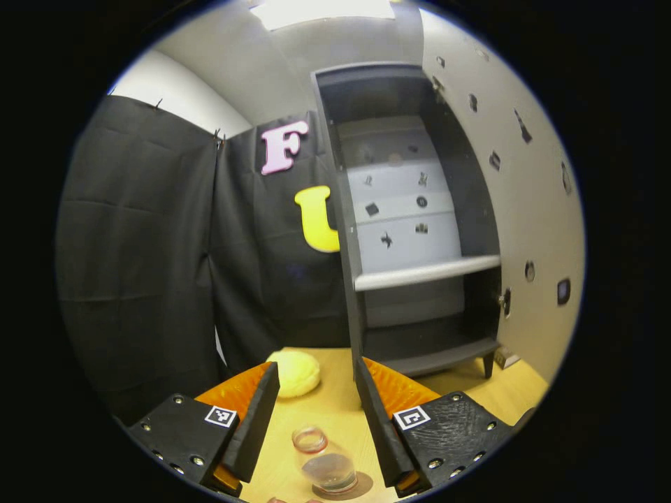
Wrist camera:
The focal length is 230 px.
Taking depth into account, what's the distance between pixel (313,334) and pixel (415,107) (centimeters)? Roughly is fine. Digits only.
118
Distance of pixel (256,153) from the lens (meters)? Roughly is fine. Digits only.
1.20
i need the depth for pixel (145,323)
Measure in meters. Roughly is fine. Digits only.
0.66
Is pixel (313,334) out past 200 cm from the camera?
no
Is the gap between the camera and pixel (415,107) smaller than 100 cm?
yes
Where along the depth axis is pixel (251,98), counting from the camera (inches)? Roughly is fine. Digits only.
88
